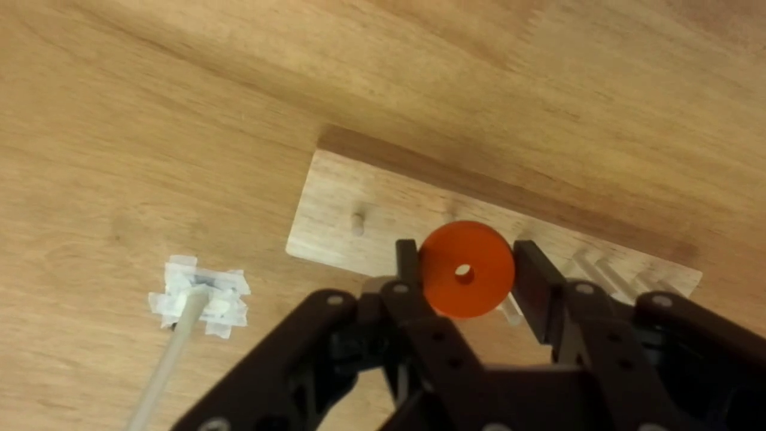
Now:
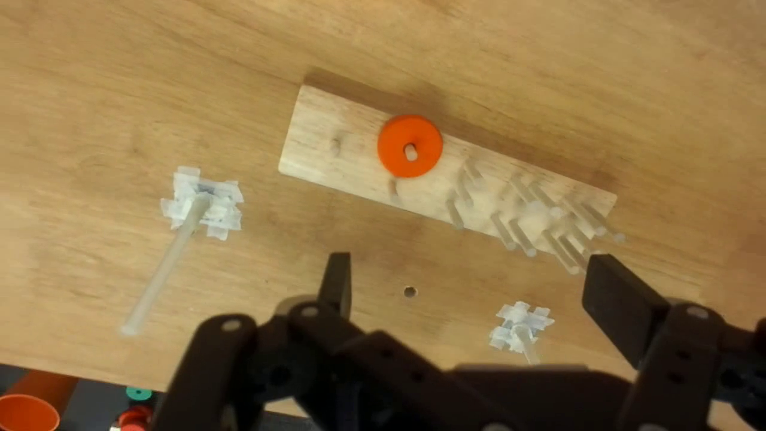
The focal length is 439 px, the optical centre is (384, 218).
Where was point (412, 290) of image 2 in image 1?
hidden
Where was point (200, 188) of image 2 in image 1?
[197, 279]
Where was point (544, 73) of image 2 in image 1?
[620, 135]
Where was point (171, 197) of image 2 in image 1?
[161, 291]
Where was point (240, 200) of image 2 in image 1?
[246, 291]
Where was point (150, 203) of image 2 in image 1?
[135, 298]
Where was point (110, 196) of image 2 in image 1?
[86, 292]
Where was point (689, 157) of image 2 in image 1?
out of view
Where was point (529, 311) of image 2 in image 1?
hidden
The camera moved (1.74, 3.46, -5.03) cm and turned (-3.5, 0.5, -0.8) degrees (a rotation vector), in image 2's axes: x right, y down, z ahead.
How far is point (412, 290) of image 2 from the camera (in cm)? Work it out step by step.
Same point in image 1: hidden, so can't triangulate
Depth ≈ 32.7 cm
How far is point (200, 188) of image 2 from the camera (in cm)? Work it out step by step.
Same point in image 1: (197, 279)
Lens distortion: small
With the camera's turn undone = (197, 279) rotated by (3.5, -0.5, 0.8) degrees = (193, 249)
Shift in y = 249 - 188 = 61 px
Pixels from centre = 249 - 218 = 31 px
Depth = (focal length * move down - pixels from centre * move ahead) / shift = (439 * 3.46 - 31 * (-5.03)) / 61 = (1518.94 - (-155.93)) / 61 = 1674.87 / 61 = 27.5 cm
